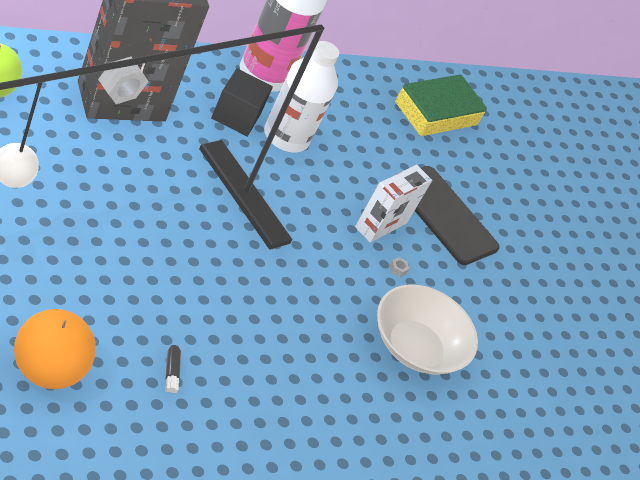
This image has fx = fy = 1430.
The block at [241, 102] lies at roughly 1.70 meters from the camera.
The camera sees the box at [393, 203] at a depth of 1.64 meters.
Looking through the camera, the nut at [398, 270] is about 1.66 meters away.
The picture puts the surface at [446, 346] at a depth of 1.61 meters.
